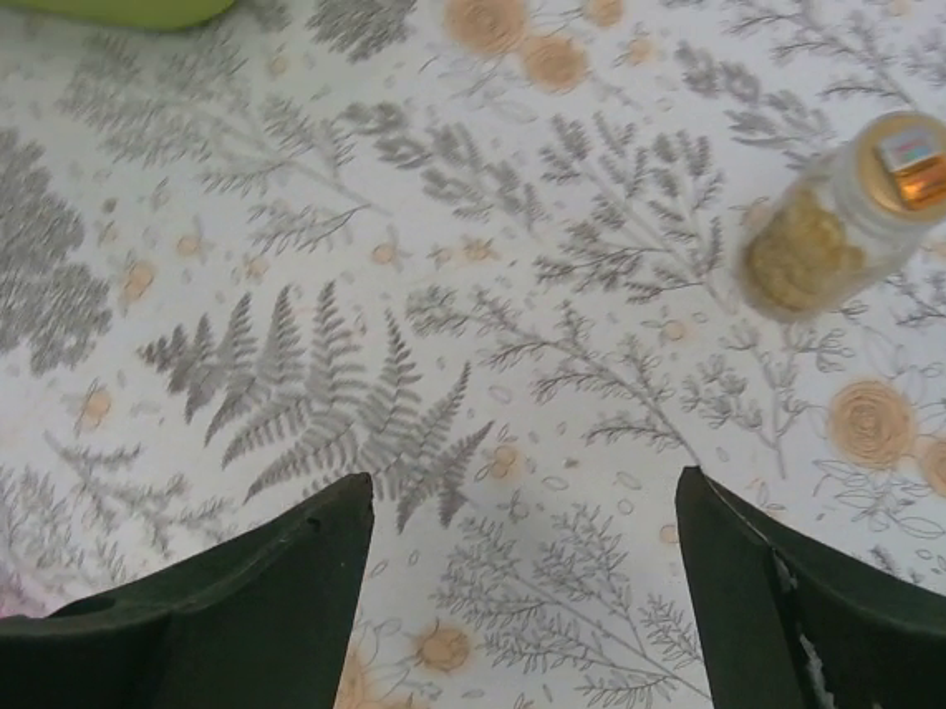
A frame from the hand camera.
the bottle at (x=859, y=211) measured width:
5 cm
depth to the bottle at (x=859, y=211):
21 cm
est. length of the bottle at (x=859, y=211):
10 cm
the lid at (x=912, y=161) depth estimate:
20 cm
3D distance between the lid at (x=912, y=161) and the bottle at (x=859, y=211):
2 cm
